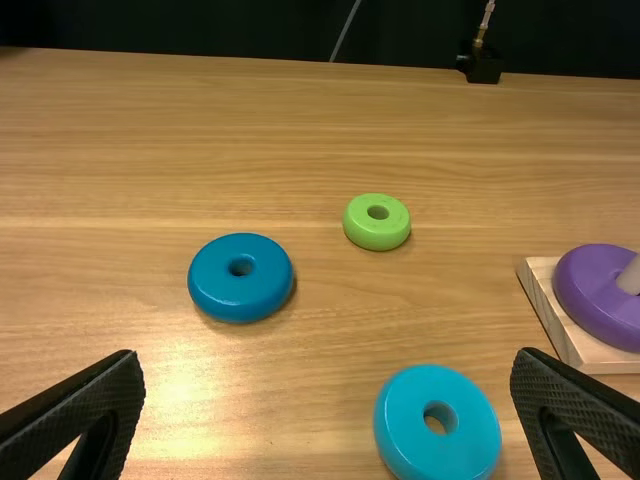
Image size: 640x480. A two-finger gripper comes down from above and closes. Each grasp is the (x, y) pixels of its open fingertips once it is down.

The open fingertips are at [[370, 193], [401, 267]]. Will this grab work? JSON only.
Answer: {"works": true}

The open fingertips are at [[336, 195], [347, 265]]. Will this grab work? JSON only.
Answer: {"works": false, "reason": "slips"}

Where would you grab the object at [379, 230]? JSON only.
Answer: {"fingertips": [[330, 218], [421, 238]]}

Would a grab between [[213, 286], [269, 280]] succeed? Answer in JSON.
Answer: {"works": false, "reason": "too_narrow"}

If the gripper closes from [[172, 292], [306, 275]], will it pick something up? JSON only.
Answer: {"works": true}

